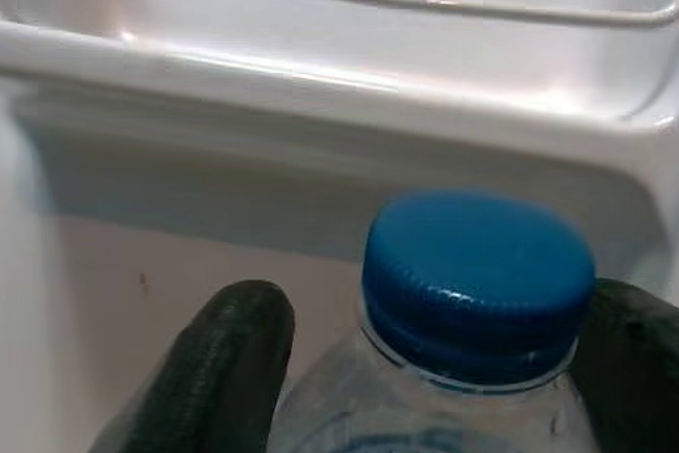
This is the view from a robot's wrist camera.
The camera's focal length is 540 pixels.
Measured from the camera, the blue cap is 6.5 cm away.
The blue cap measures 2.9 cm across.
